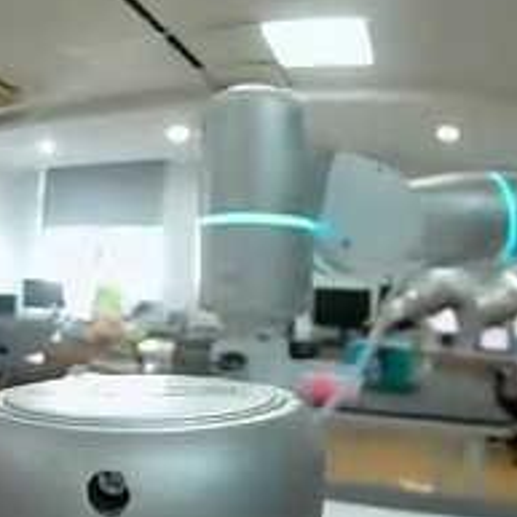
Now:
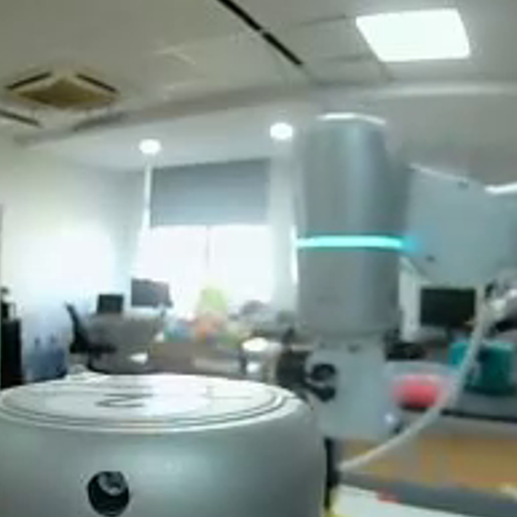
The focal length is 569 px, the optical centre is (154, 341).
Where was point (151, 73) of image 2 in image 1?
[51, 73]
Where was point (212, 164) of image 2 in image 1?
[108, 165]
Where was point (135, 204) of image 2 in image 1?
[28, 205]
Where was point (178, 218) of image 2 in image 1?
[71, 219]
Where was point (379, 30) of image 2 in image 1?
[284, 36]
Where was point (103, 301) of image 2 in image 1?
out of view
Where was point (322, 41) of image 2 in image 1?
[225, 45]
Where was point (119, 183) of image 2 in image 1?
[13, 183]
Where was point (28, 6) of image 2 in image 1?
out of view
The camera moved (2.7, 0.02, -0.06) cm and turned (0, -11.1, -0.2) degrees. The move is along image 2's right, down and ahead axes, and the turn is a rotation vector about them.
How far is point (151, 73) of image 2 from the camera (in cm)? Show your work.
In image 1: (51, 73)
Lens distortion: too large to triangulate
Depth ~ 385.2 cm
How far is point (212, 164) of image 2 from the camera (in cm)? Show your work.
In image 1: (108, 165)
Lens distortion: too large to triangulate
Depth ~ 551.6 cm
